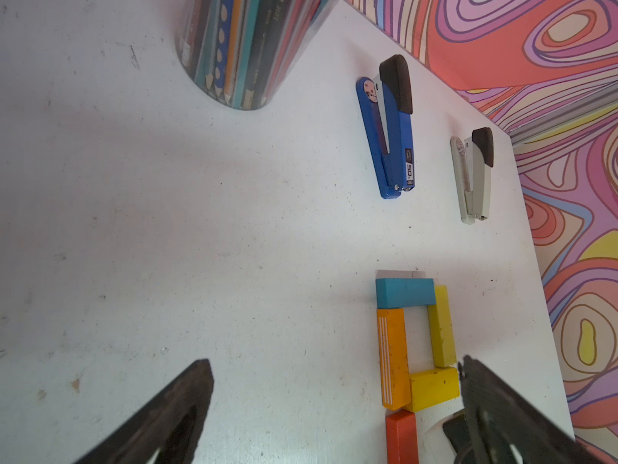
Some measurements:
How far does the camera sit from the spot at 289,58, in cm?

About 19.1 centimeters.

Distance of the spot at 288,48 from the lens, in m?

About 0.179 meters.

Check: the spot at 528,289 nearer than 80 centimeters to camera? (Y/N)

Y.

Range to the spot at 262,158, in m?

About 0.233 meters.

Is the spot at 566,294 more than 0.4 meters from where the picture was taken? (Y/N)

Y.

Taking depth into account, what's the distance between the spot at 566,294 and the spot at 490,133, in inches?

About 18.1 inches.

